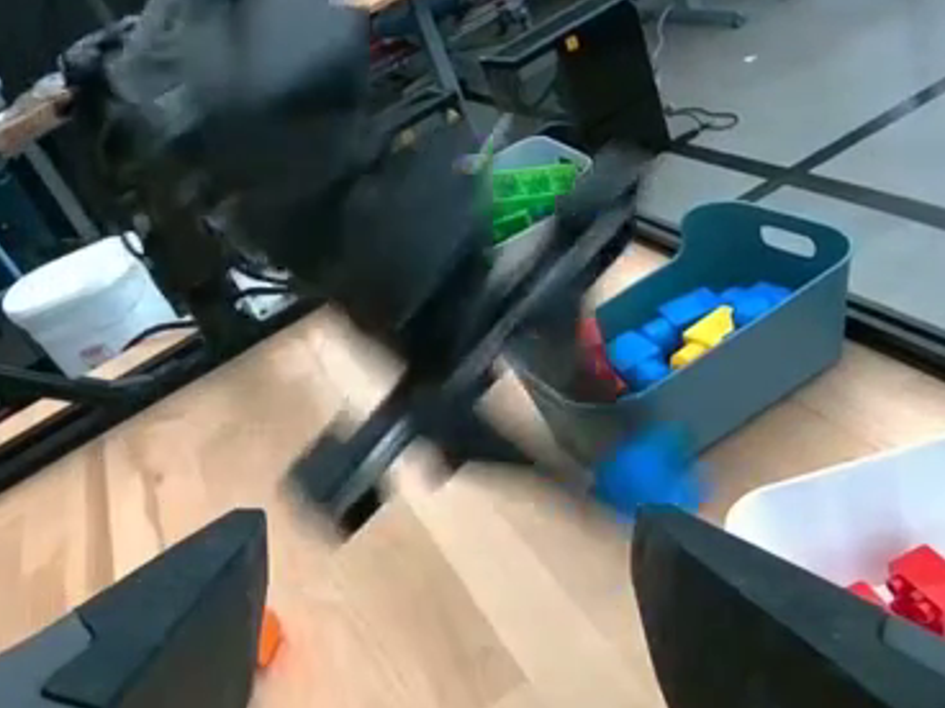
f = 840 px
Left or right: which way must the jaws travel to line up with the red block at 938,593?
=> right
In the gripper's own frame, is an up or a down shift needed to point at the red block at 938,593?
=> down
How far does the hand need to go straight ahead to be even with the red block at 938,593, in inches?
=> approximately 7.8 in
